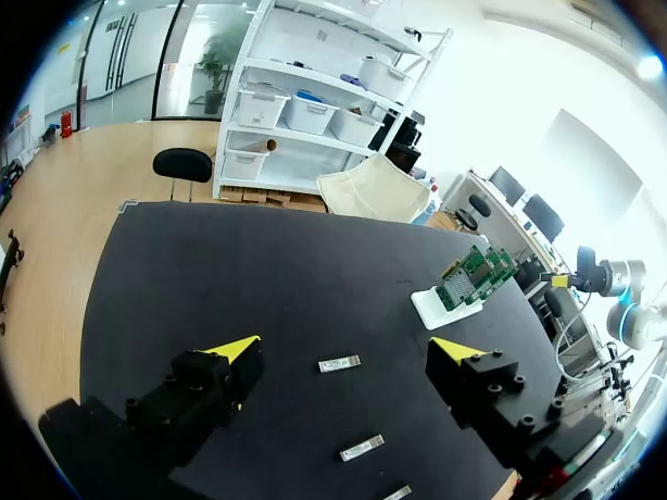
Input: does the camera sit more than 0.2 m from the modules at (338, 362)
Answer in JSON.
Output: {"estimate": true}
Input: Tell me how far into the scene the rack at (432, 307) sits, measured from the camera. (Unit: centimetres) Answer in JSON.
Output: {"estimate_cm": 40.5}
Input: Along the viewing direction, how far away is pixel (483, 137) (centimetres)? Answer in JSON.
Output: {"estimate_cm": 223.7}
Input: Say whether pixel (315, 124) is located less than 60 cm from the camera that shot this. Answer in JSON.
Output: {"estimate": false}
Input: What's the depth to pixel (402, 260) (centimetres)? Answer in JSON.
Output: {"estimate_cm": 48.2}
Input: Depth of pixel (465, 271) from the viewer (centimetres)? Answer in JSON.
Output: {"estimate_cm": 34.1}
